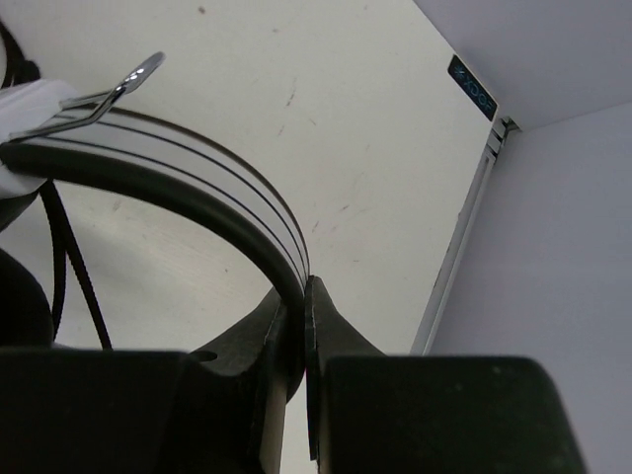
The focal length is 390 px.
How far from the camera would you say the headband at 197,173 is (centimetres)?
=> 9.7 cm
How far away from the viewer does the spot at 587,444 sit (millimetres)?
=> 354 mm
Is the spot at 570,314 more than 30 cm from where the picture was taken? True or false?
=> True
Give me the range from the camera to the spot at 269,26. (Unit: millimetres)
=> 384 mm
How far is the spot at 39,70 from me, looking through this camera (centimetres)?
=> 28.6 cm
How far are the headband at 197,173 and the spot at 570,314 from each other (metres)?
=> 0.456 m
